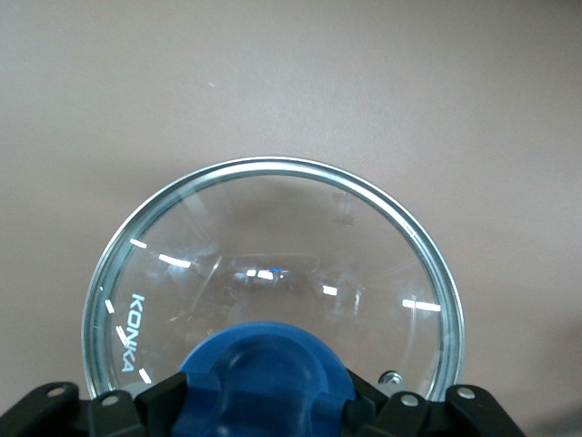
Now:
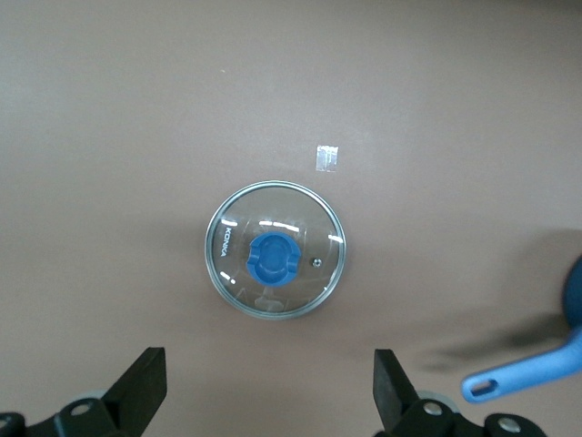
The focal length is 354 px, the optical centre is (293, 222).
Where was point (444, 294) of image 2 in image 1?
[469, 375]
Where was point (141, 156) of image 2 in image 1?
[99, 194]
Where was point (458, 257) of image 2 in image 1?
[491, 334]
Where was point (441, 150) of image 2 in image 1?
[486, 207]
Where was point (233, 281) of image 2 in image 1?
hidden
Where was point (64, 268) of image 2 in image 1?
out of view
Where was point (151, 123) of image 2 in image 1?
[112, 152]
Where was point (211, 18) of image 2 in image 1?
[197, 14]
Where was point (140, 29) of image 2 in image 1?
[97, 22]
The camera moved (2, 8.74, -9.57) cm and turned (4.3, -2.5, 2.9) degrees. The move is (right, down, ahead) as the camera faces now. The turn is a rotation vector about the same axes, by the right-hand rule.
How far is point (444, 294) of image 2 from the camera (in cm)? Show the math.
Match in image 1: (469, 375)
Lens distortion: small
Corrected for the turn = (469, 375) rotated by (-4.3, 2.5, -2.9) degrees = (504, 402)
Shift in y = 402 - 294 = 108 px
Pixels from centre = 402 - 222 = 180 px
Depth = (focal length * move down - pixels from centre * move ahead) / shift = (354 * 8.74 - 180 * (-9.57)) / 108 = (3093.96 - (-1722.6)) / 108 = 4816.56 / 108 = 44.6 cm
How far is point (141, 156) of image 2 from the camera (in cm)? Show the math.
Match in image 1: (99, 194)
Lens distortion: small
Corrected for the turn = (99, 194) rotated by (-4.3, 2.5, -2.9) degrees = (119, 230)
Shift in y = 230 - 156 = 74 px
Pixels from centre = 230 - 222 = 8 px
Depth = (focal length * move down - pixels from centre * move ahead) / shift = (354 * 8.74 - 8 * (-9.57)) / 74 = (3093.96 - (-76.56)) / 74 = 3170.52 / 74 = 42.8 cm
